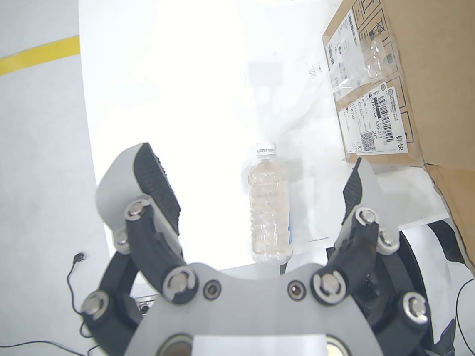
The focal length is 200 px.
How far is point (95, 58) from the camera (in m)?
0.335
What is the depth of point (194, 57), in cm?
34.4
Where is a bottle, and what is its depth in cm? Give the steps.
Position in the image: (272, 246)
Edge pixels: (267, 143), (272, 263)
Span in pixels = sqrt((272 - 267)^2 + (263 - 143)^2) = 120 px
Physical span ≈ 17.5 cm
Distance = focal length * physical span / span in pixels = 200 * 17.5 / 120 = 29.2 cm
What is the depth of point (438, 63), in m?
0.142
